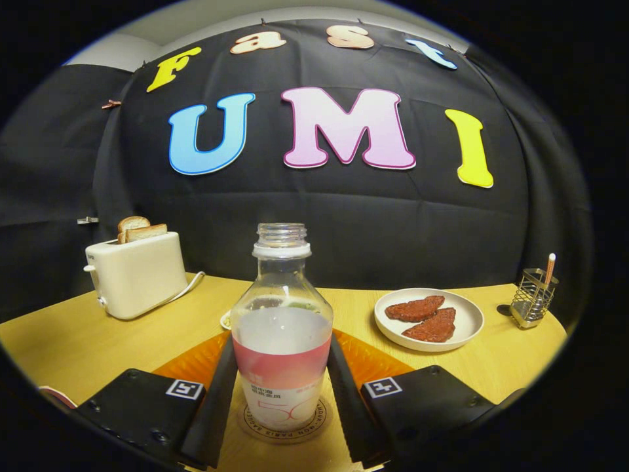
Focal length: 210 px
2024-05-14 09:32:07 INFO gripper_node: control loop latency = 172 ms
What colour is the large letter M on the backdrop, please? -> Light pink with a darker pink edge.
Could you work out the distance between the cream toaster near column 135, row 275 and the point at column 255, row 337, in inches? Return JSON. -> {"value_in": 13.4}
Tell me how far into the scene the point at column 304, row 107 sits, measured from the camera. Use inches. Return JSON. -> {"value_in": 19.3}
So how far away from us is the point at column 173, row 208 in this picture, in inches? Return JSON. -> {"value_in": 22.3}
which one closer to camera, the cream toaster near column 135, row 275 or the point near column 368, row 360? Return JSON. -> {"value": "point near column 368, row 360"}
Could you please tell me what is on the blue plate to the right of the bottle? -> The plate is white, not blue.
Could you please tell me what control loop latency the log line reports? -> The log line reports a control loop latency of 172 ms.
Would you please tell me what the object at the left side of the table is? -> It is a toaster with slices of bread in it.
